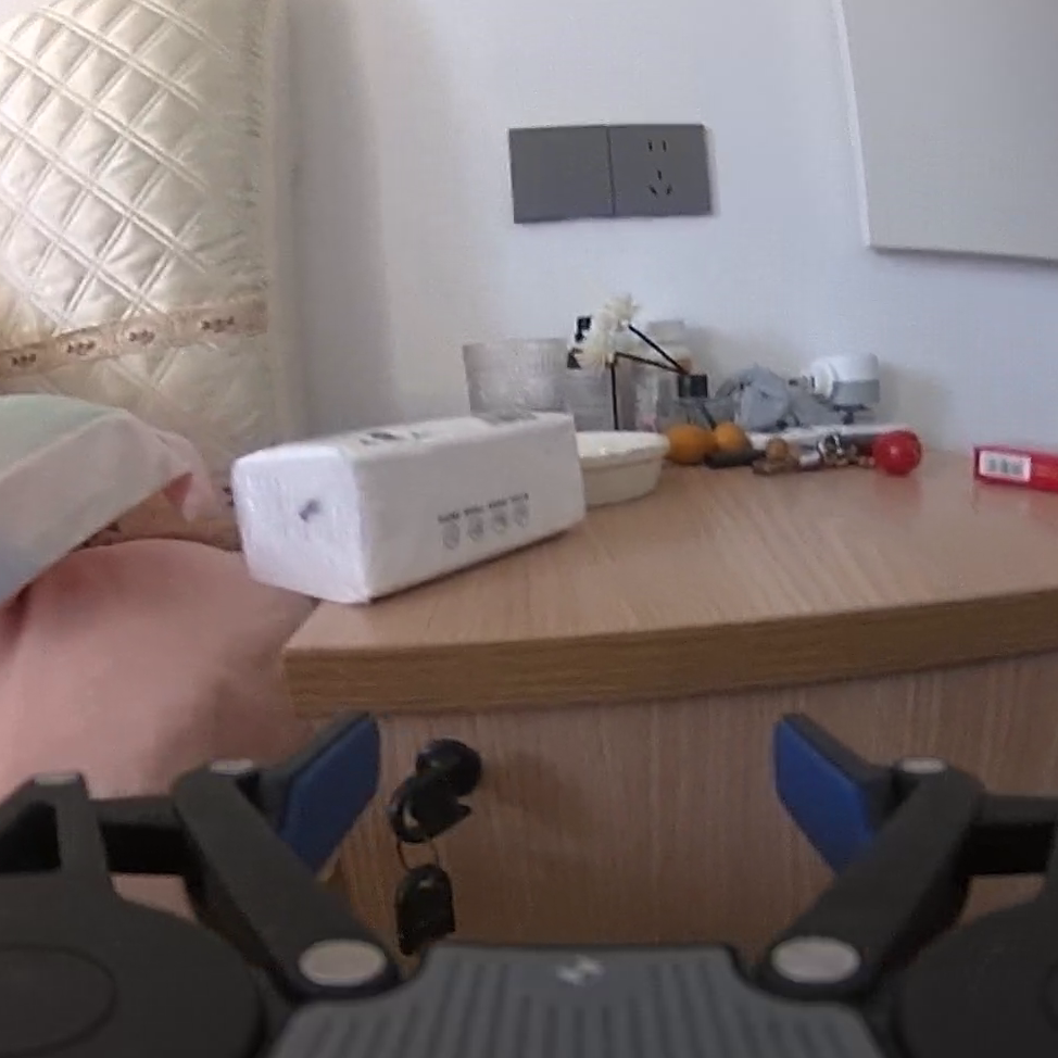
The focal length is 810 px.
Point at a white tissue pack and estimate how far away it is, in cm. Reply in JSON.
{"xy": [408, 501], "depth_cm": 29.8}
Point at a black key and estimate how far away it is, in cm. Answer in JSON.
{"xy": [436, 794], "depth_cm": 25.3}
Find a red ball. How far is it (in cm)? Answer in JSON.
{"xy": [897, 452], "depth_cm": 48.9}
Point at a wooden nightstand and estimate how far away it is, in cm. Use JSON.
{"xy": [789, 577], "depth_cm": 29.9}
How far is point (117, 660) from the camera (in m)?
0.323
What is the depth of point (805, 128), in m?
0.652
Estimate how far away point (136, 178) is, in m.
0.490
